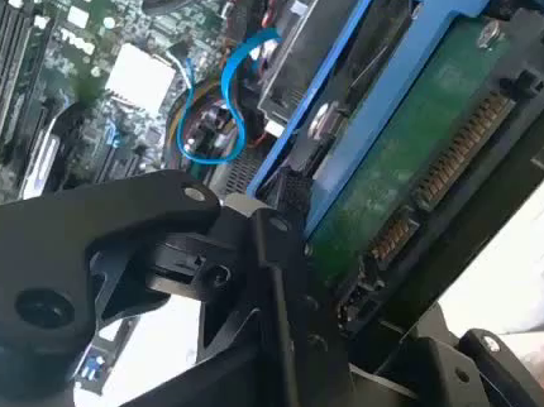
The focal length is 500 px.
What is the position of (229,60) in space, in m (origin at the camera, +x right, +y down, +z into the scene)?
(-0.026, -0.088, 0.318)

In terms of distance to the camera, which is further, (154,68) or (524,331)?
(524,331)

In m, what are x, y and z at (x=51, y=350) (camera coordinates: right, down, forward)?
(-0.028, 0.019, 0.063)

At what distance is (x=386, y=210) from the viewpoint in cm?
10.8

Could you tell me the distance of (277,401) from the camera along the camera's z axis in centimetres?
6.8

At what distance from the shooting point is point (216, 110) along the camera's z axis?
0.40 meters

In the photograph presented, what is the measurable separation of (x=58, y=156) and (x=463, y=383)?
379 mm

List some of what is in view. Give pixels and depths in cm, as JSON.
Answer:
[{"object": "connector strip", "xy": [459, 152], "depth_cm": 9.7}, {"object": "green circuit board", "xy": [409, 113], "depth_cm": 11.6}]

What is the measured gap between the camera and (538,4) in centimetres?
9.6

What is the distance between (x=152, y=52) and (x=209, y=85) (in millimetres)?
75

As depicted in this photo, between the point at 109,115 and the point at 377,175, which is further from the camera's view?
the point at 109,115

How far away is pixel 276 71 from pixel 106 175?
23.9cm

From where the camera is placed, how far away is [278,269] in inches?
3.73

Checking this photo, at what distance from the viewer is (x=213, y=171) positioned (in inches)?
15.32

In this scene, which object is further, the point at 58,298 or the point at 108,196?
the point at 108,196

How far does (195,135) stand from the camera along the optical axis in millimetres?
440

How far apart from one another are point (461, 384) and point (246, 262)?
49 millimetres

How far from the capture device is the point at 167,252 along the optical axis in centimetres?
10.5
